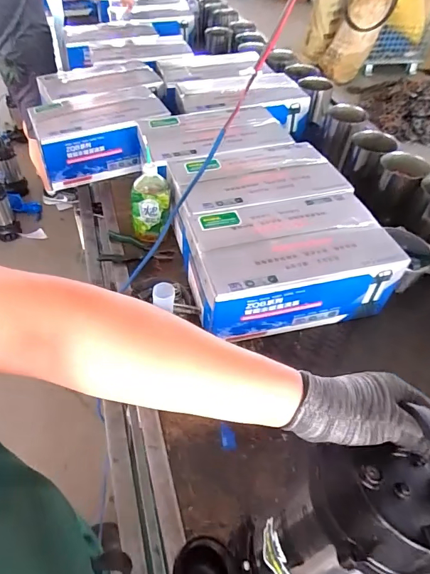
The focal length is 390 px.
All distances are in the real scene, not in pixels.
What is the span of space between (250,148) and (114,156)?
1.355 ft

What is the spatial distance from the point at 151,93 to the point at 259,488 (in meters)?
1.19

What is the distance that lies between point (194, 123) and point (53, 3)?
1.68m

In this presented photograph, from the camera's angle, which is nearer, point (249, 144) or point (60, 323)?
point (60, 323)

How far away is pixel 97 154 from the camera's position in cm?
114.9

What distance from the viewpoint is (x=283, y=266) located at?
78.1 cm

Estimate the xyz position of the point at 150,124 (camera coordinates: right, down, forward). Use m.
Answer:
(-0.199, -0.483, 1.139)

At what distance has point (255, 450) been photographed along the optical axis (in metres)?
0.72

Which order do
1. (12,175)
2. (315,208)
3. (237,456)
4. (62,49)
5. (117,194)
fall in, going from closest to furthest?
(237,456) < (315,208) < (117,194) < (62,49) < (12,175)

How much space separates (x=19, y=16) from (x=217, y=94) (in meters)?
1.07

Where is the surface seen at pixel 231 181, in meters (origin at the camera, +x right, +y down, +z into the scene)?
(0.031, -0.258, 0.958)

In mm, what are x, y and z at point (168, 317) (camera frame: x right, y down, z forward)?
(-48, 28, 376)

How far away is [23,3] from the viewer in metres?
1.57

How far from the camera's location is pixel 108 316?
1.152 feet

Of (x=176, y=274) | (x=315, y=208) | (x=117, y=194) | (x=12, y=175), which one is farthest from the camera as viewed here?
(x=12, y=175)

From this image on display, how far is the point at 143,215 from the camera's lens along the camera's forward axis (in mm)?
988

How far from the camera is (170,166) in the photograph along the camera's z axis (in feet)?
3.34

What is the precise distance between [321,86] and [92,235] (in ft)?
3.13

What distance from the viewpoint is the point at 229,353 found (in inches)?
15.28

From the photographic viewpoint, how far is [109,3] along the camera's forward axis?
6.164 ft

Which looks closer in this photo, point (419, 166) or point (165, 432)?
point (165, 432)

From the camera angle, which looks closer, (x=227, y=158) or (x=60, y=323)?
(x=60, y=323)

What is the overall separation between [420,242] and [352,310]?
271 mm
